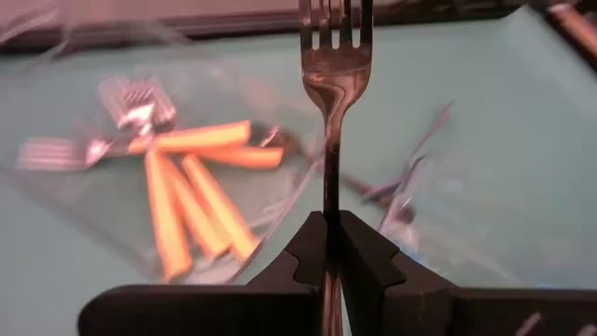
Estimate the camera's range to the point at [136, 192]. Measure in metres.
Roughly 0.278 m.
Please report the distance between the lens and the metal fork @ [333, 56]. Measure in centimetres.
Its depth is about 9.9 cm.
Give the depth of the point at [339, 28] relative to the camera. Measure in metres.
Depth: 0.098 m.
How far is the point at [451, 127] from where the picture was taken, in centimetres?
Depth: 39.3 cm.
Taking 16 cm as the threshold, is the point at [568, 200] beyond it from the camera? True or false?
True.
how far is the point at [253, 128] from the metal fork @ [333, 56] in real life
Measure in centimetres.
About 24.4 cm.
